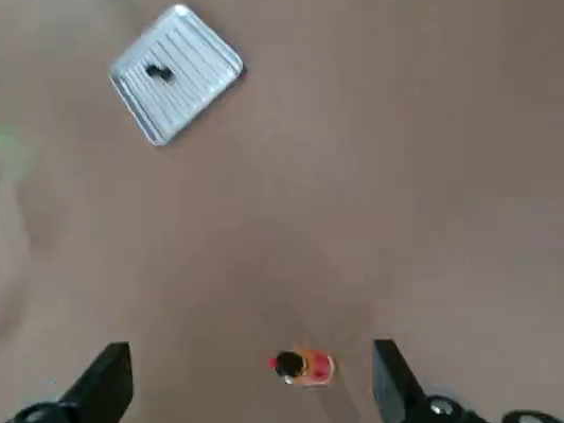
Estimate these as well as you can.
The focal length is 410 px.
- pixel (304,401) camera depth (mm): 443
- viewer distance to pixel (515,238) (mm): 415
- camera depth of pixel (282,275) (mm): 503
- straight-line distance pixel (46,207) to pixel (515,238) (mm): 731
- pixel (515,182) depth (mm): 432
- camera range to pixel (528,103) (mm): 455
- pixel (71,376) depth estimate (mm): 576
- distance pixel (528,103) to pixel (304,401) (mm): 410
